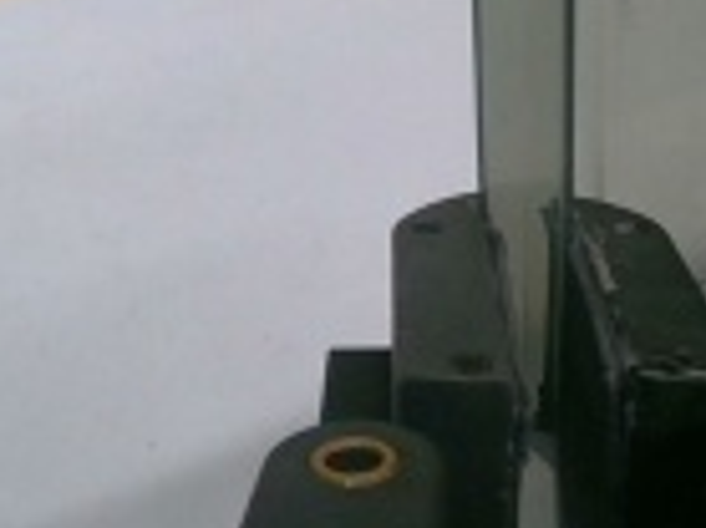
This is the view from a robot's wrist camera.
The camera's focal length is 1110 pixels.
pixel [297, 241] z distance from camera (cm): 19.5
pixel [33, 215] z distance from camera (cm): 18.5
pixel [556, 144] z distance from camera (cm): 10.6
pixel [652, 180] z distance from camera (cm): 14.5
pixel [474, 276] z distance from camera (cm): 9.8
